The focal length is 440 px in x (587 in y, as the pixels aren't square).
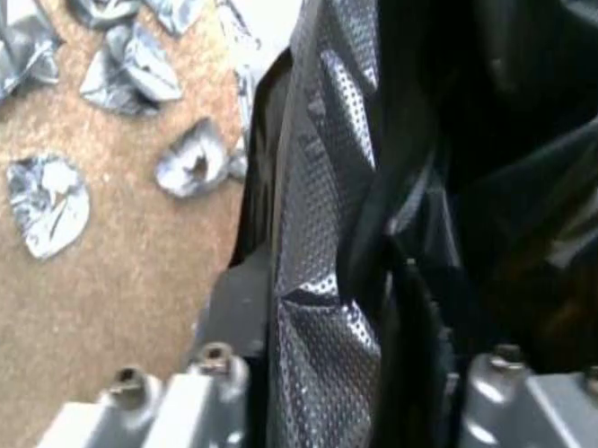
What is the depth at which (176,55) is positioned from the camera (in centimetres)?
37.9

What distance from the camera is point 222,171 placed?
0.358 m

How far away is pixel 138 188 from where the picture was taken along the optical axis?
0.337m

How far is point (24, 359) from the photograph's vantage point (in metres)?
0.280

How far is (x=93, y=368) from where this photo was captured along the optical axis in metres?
0.292

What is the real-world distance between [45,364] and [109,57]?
7.33 inches

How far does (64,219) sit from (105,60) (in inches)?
4.19

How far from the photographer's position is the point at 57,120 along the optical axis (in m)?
0.332

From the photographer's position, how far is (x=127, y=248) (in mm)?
322

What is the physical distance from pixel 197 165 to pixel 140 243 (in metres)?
0.065

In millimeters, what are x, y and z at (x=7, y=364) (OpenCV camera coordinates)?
(-188, 68, 276)

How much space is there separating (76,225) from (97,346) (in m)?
0.068

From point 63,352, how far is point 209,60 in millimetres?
214

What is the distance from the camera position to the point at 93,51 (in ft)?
1.166

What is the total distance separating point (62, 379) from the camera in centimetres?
28.4

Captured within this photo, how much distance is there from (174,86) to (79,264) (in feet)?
0.440

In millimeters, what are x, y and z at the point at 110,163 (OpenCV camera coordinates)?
(-144, -34, 335)

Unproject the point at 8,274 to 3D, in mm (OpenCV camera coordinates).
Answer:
(-196, 25, 291)
